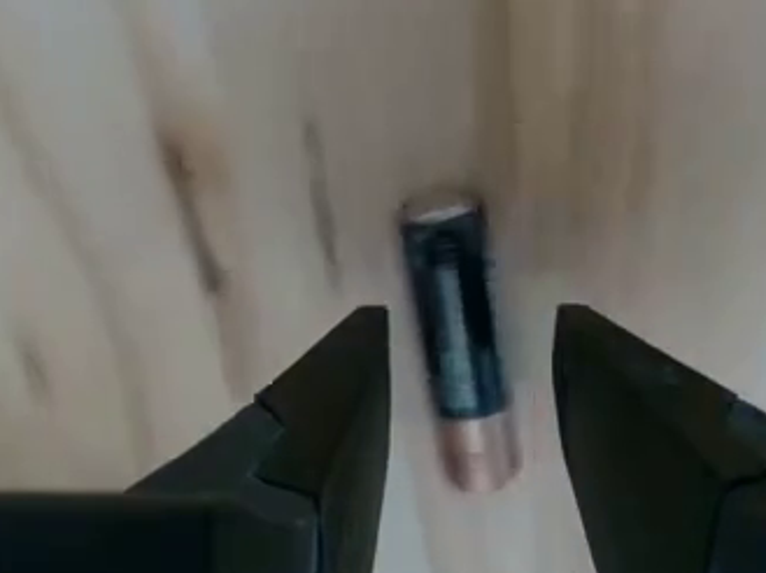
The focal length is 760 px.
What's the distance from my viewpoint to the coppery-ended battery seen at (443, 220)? Looks like 10.9 cm.
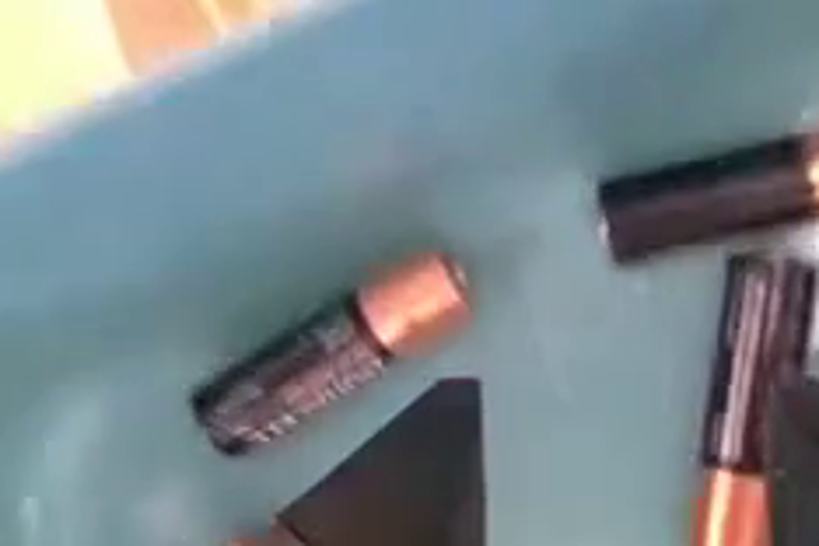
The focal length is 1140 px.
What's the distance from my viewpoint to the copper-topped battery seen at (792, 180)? Looks like 16.6 cm.
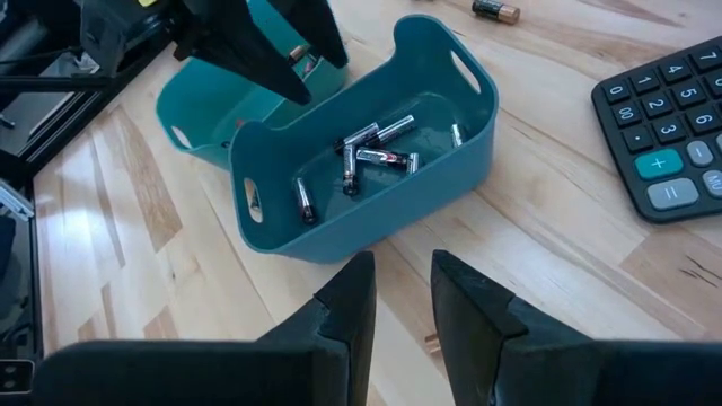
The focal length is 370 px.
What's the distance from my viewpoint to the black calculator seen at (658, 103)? Looks like 24.2 cm.
